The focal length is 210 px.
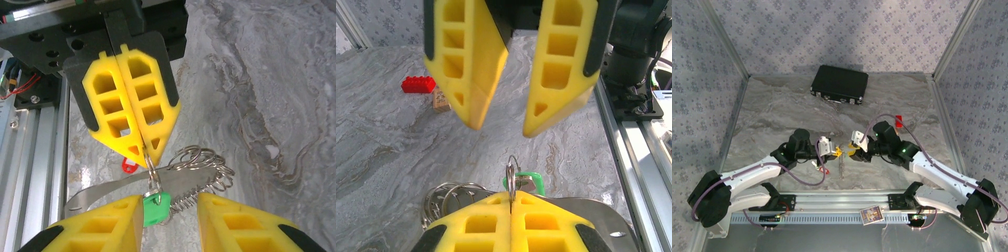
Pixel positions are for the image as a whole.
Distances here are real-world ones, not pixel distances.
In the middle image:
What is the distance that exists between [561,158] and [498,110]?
143 mm

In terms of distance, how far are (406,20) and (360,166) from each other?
53.7 cm

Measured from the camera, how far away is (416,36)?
693mm

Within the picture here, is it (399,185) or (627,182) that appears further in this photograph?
(399,185)

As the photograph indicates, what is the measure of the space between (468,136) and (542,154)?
0.122m

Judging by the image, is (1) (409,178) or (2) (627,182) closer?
(2) (627,182)

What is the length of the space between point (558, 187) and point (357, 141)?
34.8 cm

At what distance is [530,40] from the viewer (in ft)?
1.802

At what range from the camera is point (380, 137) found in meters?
0.358

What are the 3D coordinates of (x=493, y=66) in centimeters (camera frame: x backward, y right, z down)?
(-11.5, -0.7, -3.3)

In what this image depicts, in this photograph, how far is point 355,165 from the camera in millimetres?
322

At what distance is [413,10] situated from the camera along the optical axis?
2.086ft

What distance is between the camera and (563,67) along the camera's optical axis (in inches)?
3.16

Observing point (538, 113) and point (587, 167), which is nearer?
point (538, 113)

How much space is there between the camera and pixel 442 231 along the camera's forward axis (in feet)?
0.201

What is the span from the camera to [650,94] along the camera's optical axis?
0.327m

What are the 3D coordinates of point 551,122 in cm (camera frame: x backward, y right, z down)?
(-8.9, 1.9, -0.1)
